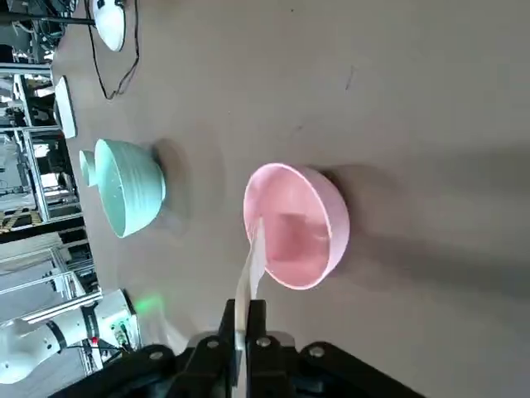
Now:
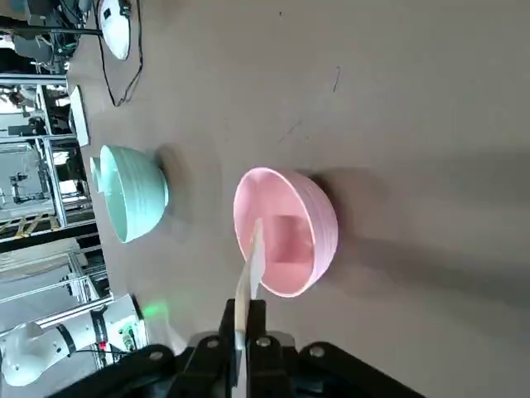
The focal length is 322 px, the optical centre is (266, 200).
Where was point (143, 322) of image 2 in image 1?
[136, 317]
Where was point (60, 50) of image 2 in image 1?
[44, 39]
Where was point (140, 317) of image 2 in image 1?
[132, 312]
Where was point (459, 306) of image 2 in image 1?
[468, 295]
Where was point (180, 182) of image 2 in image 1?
[179, 177]
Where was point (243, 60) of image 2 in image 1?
[251, 56]
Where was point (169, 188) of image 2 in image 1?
[166, 183]
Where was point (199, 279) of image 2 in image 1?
[199, 273]
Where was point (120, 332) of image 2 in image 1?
[112, 328]
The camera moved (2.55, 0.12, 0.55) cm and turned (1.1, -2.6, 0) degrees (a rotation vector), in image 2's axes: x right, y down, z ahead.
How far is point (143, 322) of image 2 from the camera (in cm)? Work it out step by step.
Match in image 1: (136, 317)
Lens distortion: small
With the camera's turn undone = (136, 317) rotated by (-1.1, 2.6, 0) degrees = (152, 322)
Parallax in x = 152 − 143 = 9 px, too small to triangulate
Depth by eye ≈ 113.8 cm
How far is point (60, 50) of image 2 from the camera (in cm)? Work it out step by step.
Match in image 1: (44, 39)
Lens distortion: small
With the camera's turn undone = (44, 39) rotated by (-1.1, 2.6, 0) degrees = (67, 51)
Parallax in x = 67 − 60 = 7 px, too small to triangulate
Depth by eye ≈ 126.4 cm
